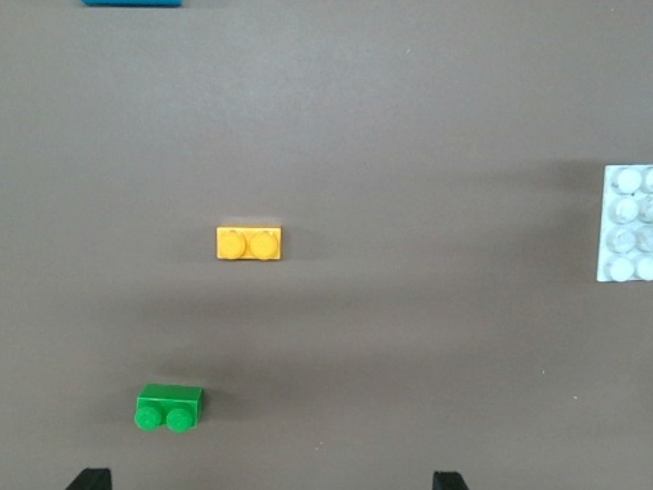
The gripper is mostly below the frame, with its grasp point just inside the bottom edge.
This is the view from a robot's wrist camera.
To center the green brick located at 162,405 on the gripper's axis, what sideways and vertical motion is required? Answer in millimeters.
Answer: left by 143, down by 105
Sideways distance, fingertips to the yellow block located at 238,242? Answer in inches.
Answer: left by 2.3
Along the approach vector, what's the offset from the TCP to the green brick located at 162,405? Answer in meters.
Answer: 0.391
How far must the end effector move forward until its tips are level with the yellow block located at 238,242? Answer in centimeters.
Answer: 36.9
